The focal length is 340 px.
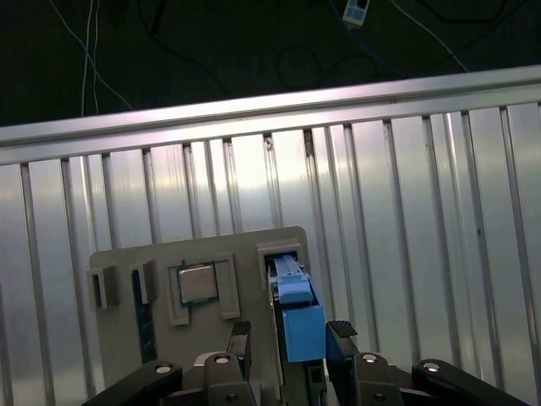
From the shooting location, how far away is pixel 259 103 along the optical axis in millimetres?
330

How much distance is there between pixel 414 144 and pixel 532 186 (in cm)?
12.8

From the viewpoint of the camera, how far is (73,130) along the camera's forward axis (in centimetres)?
32.4

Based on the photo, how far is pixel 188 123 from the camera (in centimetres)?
33.5

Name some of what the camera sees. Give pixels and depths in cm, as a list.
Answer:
- disk (300, 325): 16.8 cm

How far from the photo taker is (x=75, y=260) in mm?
325

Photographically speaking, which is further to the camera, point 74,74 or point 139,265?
point 74,74

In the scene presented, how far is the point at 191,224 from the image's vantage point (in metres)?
0.328

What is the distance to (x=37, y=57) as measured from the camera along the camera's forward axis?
116.2cm

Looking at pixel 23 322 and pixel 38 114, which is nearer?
pixel 23 322

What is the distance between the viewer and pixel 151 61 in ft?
3.812

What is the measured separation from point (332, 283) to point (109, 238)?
0.730 feet

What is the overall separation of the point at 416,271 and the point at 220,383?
0.286 meters

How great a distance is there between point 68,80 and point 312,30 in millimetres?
872

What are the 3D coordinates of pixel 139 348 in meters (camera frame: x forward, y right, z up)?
(0.313, -0.122, -0.133)

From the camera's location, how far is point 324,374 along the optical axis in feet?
0.563

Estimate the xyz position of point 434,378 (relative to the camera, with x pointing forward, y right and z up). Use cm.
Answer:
(10.7, 5.4, -5.5)
